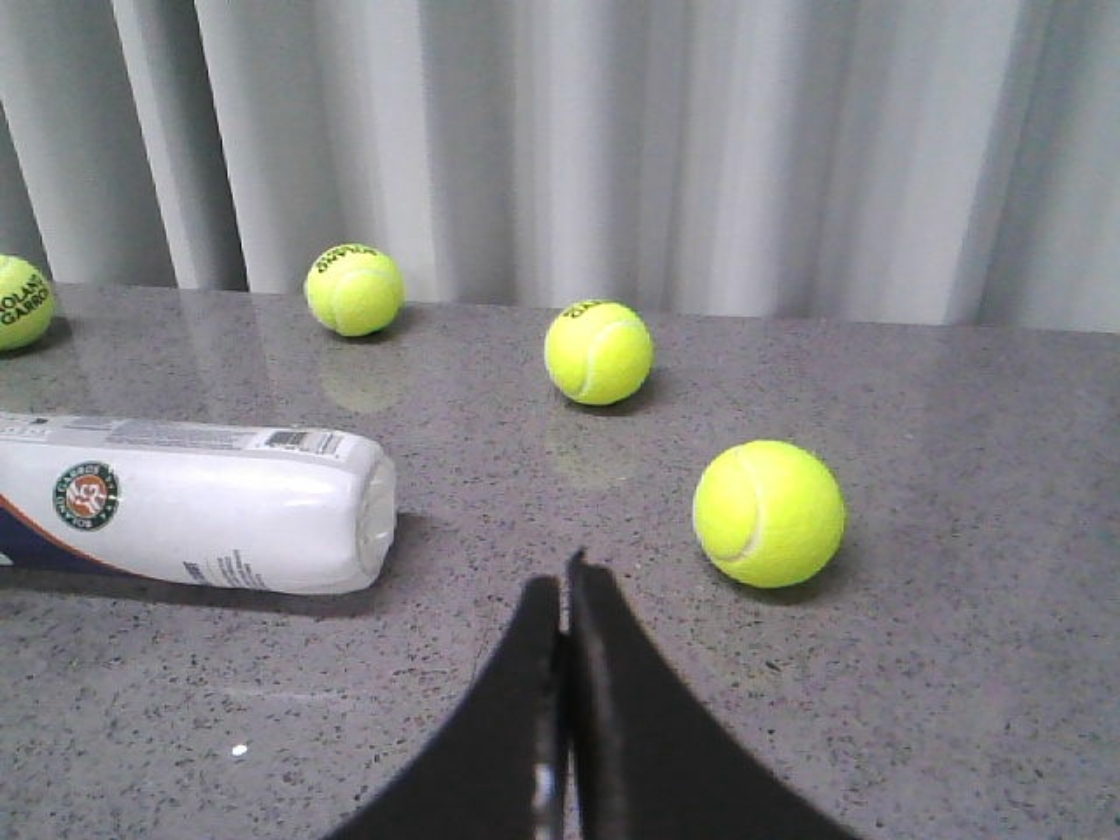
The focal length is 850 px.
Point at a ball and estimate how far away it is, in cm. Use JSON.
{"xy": [767, 503], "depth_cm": 36.5}
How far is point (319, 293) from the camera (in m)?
0.607
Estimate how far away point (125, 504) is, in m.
0.371
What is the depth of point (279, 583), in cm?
37.2
